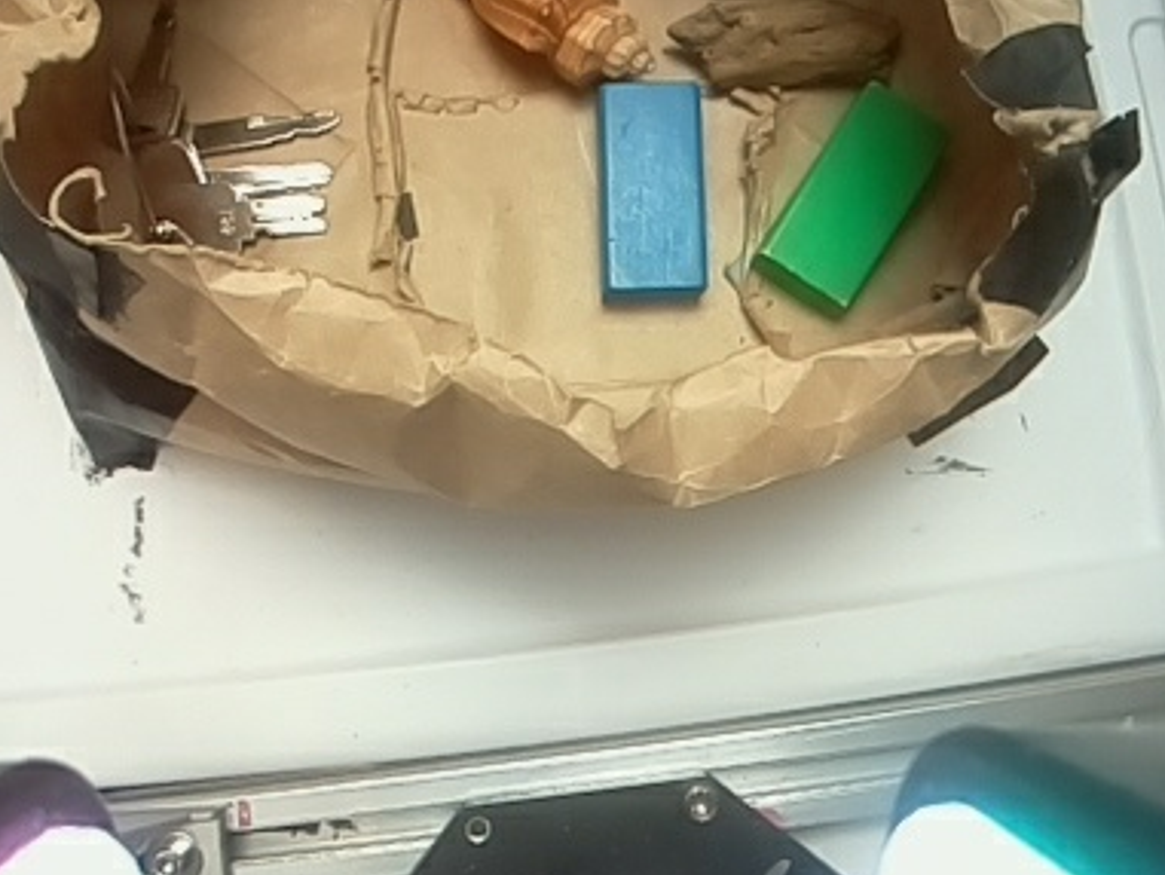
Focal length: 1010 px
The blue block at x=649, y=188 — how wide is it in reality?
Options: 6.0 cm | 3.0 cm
3.0 cm

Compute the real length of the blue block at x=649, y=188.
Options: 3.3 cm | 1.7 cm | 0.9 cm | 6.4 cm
6.4 cm

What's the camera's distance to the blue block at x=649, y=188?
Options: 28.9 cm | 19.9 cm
28.9 cm

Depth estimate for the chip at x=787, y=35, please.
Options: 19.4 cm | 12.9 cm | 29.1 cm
29.1 cm

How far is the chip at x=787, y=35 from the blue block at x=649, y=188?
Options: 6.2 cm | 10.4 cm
6.2 cm

